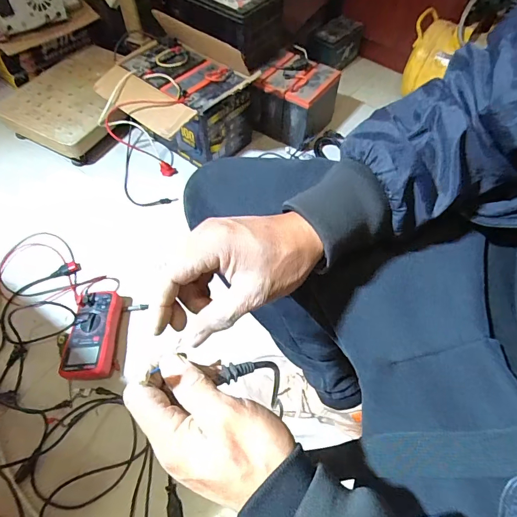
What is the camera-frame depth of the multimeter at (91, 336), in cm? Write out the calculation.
Edge pixels: (101, 291), (85, 380)
Actual size across the view ≈ 18.9 cm
Size in pixels = √((101 − 85)² + (380 − 291)²) = 90 px
Focal length ≈ 380 px
Distance from the camera = focal length × actual size ÷ size in pixels = 380 × 18.9 ÷ 90 = 79.8 cm
